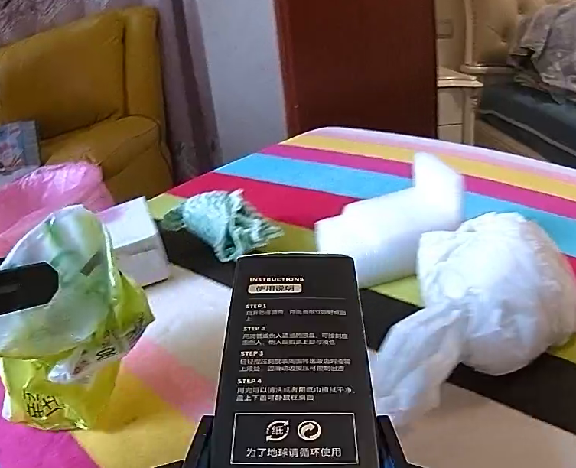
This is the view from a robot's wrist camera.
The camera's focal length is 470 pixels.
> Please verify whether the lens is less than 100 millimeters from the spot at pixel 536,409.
nope
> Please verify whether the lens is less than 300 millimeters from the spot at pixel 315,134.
nope
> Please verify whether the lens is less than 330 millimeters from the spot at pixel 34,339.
yep
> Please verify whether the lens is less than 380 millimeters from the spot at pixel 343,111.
nope
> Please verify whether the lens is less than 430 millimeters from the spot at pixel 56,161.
nope
